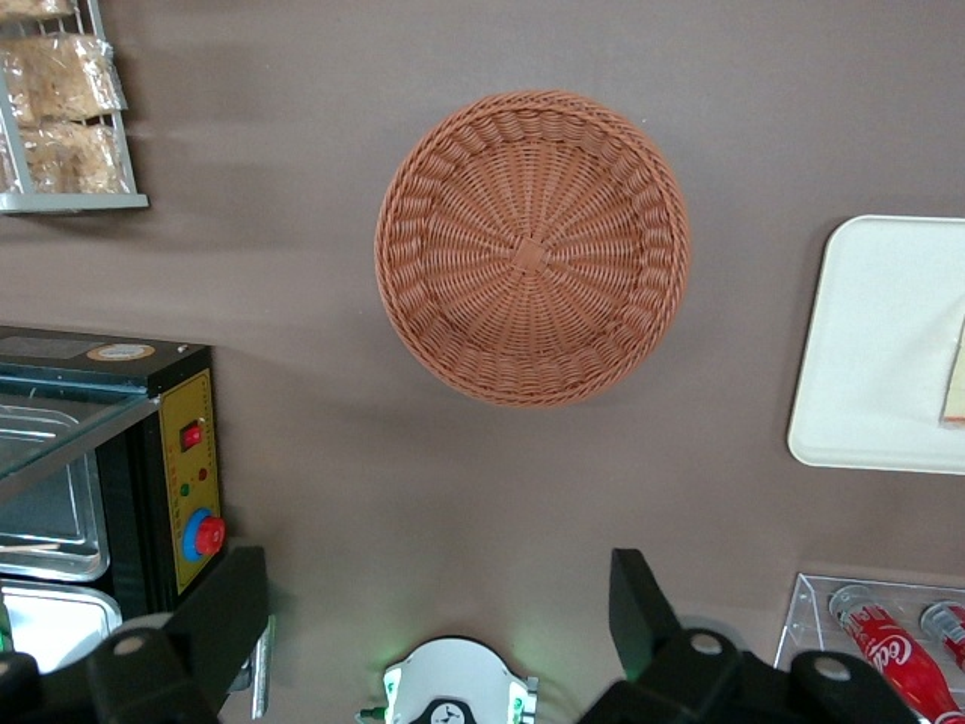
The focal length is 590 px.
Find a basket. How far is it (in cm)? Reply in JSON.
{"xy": [453, 325], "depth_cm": 61.3}
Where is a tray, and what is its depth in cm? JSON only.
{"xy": [882, 347], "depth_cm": 59.9}
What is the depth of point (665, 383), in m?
0.630
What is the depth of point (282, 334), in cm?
64.7
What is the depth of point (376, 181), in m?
0.591
